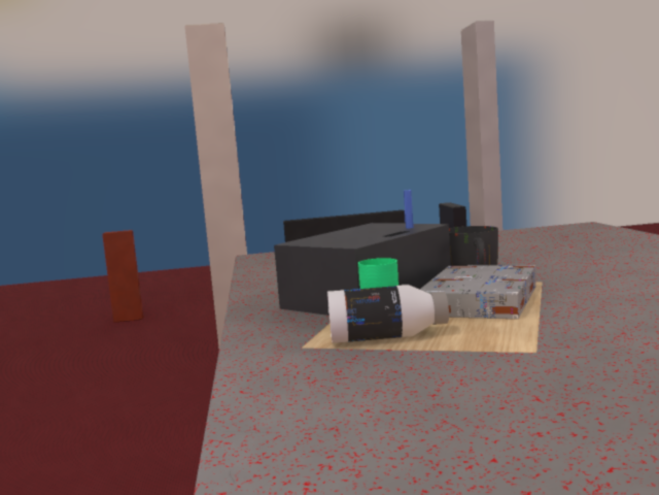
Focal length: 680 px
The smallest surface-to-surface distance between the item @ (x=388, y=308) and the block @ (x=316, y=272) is 5.0cm.
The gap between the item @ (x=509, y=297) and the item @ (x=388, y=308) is 4.0cm.
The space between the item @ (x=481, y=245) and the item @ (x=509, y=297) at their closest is 2.2cm.
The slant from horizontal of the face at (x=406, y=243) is 90°.
